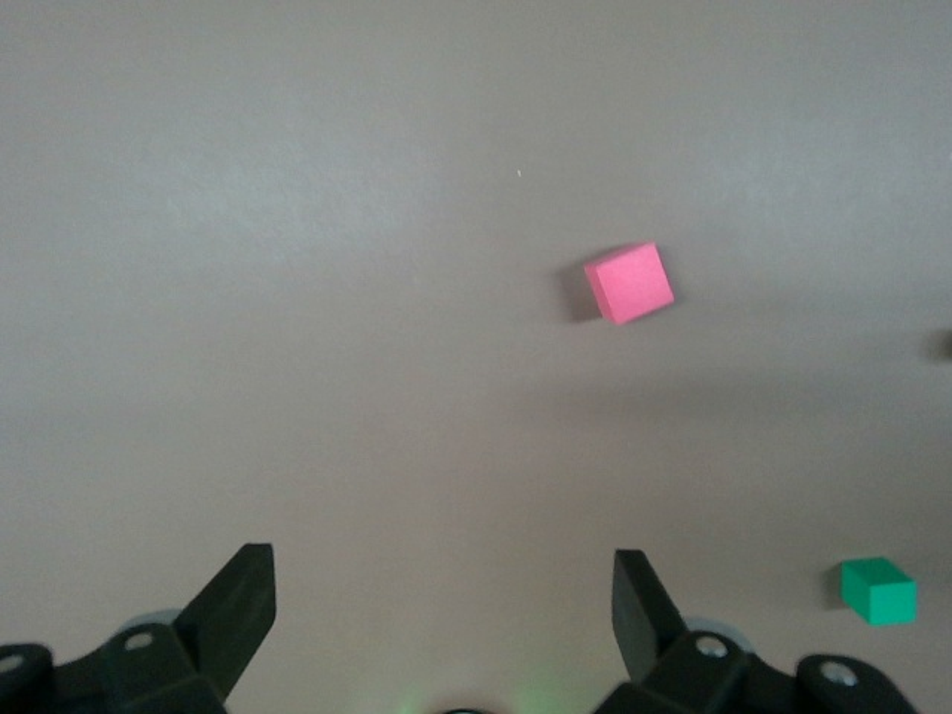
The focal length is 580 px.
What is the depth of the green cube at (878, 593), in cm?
62.3
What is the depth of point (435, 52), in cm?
55.4
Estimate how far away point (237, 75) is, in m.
0.56
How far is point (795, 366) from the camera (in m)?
0.62
